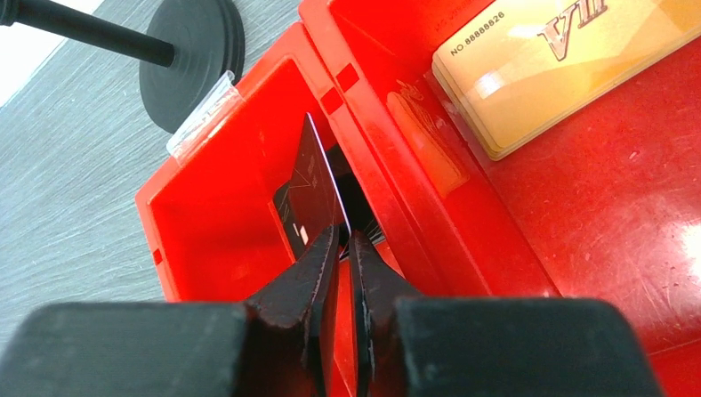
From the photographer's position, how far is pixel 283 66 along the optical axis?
0.138m

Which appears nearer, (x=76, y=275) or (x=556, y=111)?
(x=556, y=111)

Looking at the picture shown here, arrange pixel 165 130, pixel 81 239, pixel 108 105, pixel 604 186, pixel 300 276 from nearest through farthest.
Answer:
pixel 300 276 → pixel 604 186 → pixel 165 130 → pixel 108 105 → pixel 81 239

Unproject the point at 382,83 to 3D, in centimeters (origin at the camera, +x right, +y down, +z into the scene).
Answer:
(1.1, -3.7, 12.5)

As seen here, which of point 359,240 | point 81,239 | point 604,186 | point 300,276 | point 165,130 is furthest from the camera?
point 81,239

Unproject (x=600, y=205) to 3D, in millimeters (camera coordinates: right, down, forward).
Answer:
(96, 3, 148)

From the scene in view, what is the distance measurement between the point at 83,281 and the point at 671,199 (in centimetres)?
47.3

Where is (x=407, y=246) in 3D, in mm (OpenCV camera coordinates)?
(16, 13, 107)

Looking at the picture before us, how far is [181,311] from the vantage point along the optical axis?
3.4cm

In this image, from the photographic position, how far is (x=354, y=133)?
11.7 cm

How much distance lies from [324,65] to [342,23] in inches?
0.59

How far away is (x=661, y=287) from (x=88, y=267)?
0.453 m

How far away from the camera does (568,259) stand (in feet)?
0.504

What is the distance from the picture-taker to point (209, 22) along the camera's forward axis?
0.261 m

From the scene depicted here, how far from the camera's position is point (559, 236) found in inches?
6.12

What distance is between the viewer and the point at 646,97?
14.1 centimetres

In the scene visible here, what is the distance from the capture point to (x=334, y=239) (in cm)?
12.9

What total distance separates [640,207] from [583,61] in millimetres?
58

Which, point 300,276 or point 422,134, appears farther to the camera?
point 422,134

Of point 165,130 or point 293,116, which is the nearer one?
point 293,116

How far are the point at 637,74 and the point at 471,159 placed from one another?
0.066 m

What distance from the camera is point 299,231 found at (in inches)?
8.44
